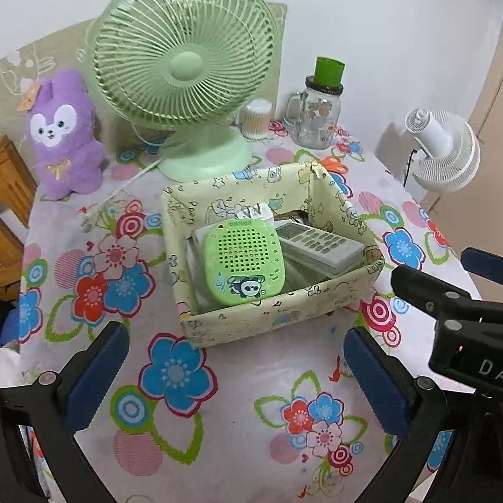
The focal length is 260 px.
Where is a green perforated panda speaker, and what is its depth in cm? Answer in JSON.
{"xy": [242, 251], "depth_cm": 24.5}
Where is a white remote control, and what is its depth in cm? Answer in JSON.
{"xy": [321, 251], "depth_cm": 23.1}
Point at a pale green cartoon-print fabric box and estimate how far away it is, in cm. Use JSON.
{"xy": [298, 186], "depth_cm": 31.5}
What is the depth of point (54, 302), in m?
0.288
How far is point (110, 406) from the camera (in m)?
0.224
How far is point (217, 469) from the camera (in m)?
0.193
